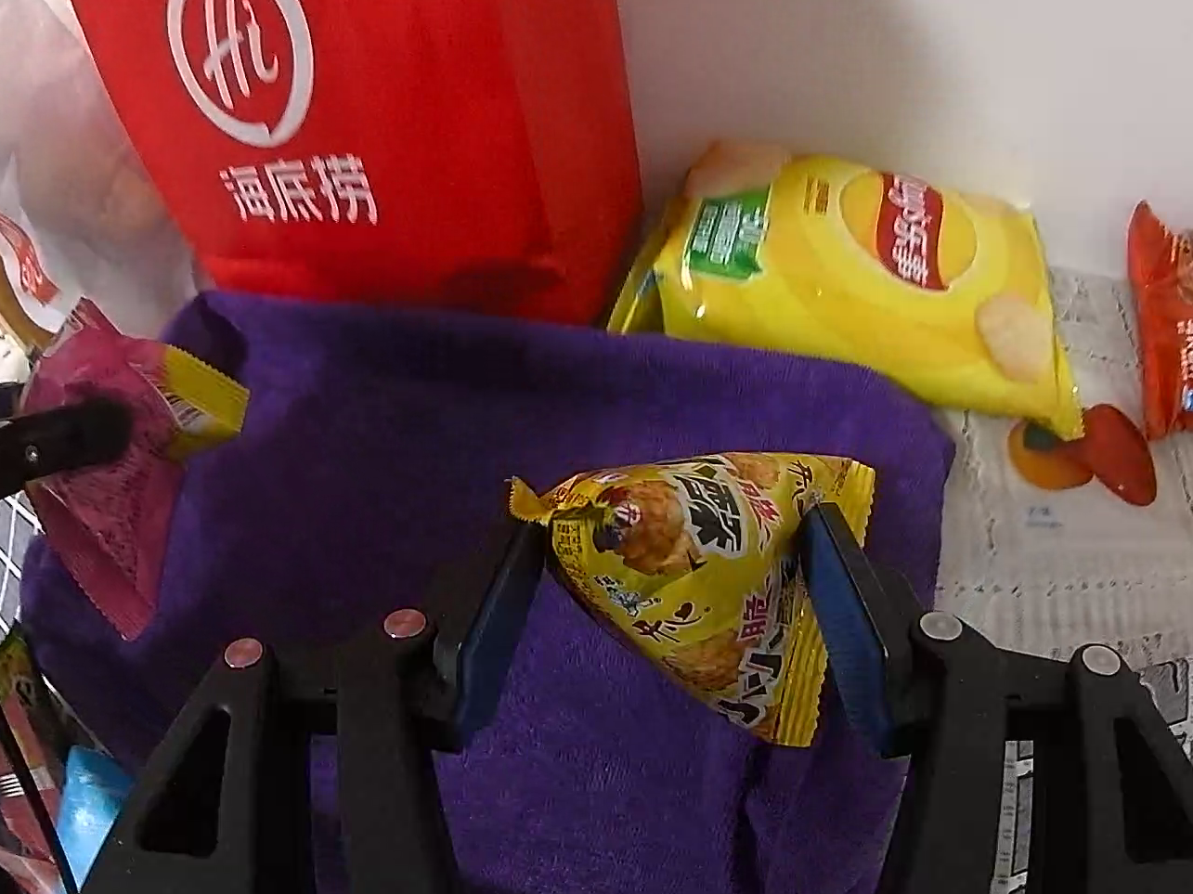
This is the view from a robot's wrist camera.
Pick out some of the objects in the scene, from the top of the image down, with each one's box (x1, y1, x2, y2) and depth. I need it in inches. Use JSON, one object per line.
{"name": "yellow potato chip bag", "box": [610, 144, 1082, 439], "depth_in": 7.8}
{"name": "yellow potato chip bag", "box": [510, 452, 875, 746], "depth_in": 3.7}

